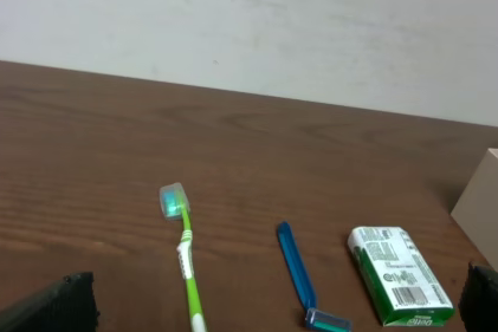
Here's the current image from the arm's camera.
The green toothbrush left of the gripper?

yes

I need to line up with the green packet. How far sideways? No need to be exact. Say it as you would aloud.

four inches to the right

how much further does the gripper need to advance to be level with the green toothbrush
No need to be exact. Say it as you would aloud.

nine inches

